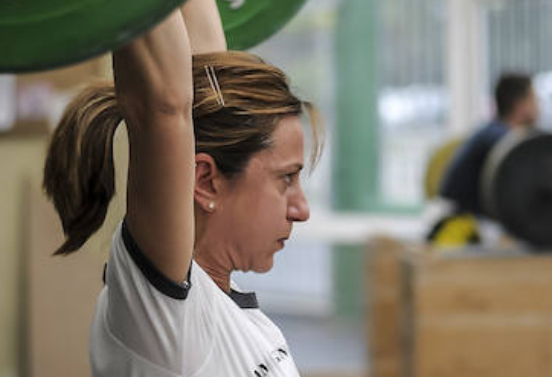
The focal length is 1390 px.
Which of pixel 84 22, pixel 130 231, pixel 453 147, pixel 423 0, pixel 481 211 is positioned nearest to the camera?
pixel 84 22

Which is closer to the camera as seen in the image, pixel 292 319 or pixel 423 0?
pixel 423 0

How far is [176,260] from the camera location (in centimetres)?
139

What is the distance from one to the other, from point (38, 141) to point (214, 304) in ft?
19.1

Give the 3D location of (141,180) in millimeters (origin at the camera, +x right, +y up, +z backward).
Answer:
(-129, 7, -1339)

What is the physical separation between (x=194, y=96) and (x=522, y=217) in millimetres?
3880

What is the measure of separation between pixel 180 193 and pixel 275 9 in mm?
727

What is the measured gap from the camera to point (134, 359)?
146 centimetres

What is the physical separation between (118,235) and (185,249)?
10cm

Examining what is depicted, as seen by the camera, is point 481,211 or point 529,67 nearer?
point 481,211

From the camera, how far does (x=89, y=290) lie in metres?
6.99

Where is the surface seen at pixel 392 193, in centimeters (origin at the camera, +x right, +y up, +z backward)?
(79, -3, -934)

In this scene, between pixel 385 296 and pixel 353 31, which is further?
pixel 353 31

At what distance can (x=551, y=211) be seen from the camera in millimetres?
5238

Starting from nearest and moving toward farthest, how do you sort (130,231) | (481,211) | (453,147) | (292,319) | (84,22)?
(84,22) → (130,231) → (481,211) → (453,147) → (292,319)

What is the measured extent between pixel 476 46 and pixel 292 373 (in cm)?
632

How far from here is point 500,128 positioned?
5836mm

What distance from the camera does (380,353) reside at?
6.56 m

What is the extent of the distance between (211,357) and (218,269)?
0.38 feet

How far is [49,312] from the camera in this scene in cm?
702

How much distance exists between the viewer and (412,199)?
9.16m

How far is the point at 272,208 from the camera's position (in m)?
1.52

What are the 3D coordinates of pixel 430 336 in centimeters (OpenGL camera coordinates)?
(57, -55, -513)
